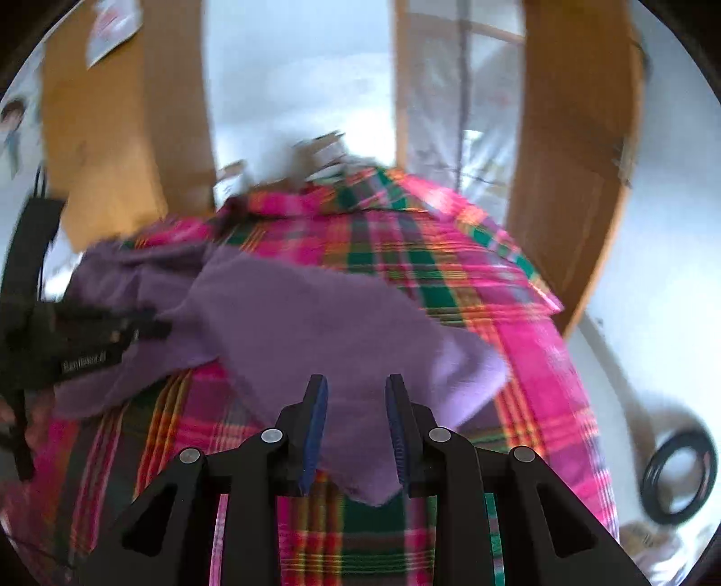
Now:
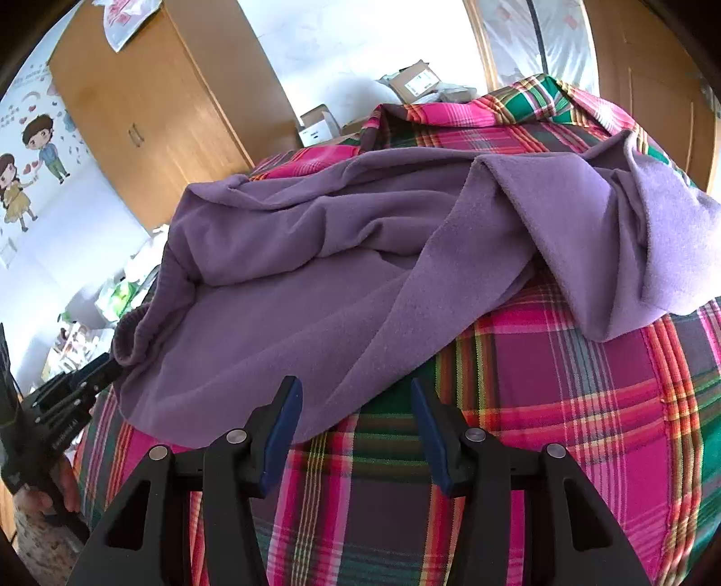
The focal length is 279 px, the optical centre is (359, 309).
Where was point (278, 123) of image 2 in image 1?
[199, 172]
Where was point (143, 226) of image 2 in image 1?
[70, 244]
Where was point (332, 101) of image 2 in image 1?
[254, 157]
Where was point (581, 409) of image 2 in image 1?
[223, 432]
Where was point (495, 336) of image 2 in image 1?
[193, 379]
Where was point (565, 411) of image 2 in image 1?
[213, 429]
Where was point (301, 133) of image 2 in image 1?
[216, 185]
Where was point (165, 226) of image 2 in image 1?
[80, 256]
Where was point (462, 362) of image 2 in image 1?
[172, 389]
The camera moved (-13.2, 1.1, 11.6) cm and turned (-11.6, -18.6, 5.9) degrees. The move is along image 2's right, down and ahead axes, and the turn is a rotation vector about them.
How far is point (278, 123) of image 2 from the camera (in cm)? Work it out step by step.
In image 1: (199, 172)
Lens distortion: too large to triangulate
Estimated depth ~ 100.2 cm
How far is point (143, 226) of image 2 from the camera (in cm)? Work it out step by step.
In image 1: (70, 244)
Lens distortion: too large to triangulate
Estimated depth ~ 110.4 cm
